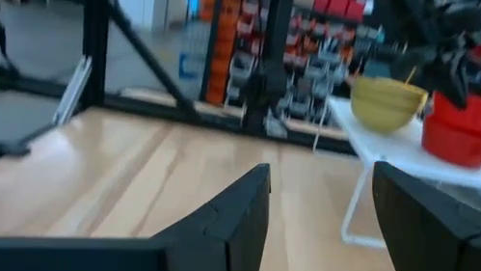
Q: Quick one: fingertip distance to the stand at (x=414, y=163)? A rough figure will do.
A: 15 in
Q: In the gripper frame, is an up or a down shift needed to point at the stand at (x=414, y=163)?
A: down
